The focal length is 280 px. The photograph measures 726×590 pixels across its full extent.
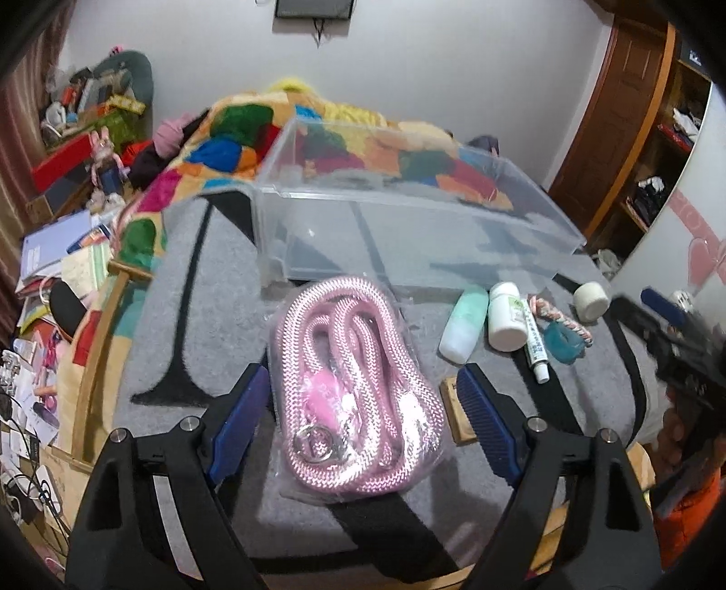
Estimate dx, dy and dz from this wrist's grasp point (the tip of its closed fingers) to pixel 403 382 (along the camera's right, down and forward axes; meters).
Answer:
(0.020, 0.011, 0.005)

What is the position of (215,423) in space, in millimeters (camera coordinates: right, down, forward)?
(-44, 39, 68)

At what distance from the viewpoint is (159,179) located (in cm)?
43.9

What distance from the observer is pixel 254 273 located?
19.2cm

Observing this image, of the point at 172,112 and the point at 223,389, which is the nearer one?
the point at 223,389

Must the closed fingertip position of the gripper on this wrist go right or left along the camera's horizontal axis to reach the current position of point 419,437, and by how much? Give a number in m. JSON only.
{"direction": "right", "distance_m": 0.026}

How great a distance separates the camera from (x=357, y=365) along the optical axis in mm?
137

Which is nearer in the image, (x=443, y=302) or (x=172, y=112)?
(x=443, y=302)

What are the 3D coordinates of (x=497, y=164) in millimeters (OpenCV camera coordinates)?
(161, -156, 282)

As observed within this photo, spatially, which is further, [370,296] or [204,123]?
[204,123]

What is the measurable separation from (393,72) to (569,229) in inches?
64.54

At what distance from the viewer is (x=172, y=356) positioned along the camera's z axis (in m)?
0.136

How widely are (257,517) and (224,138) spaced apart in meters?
0.704

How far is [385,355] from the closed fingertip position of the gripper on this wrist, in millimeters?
25

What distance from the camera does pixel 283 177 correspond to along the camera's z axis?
0.674 feet

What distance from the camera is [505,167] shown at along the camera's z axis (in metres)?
0.283

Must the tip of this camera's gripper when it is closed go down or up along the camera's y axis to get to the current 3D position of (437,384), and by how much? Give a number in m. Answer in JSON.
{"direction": "down", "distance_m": 0.021}

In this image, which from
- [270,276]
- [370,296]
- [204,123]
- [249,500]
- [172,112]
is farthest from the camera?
[172,112]

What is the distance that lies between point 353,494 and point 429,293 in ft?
0.493

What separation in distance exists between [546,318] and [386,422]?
0.608ft

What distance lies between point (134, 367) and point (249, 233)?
14.2 cm

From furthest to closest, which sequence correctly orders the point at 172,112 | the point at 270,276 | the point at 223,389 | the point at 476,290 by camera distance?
the point at 172,112 > the point at 476,290 > the point at 270,276 > the point at 223,389

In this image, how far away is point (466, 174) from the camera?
0.294 m

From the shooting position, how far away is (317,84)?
4.155 ft

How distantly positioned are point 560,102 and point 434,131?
1.717 m

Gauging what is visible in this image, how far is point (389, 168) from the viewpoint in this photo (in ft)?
0.931

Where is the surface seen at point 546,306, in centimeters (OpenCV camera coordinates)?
(15.0, 1.1, 19.3)
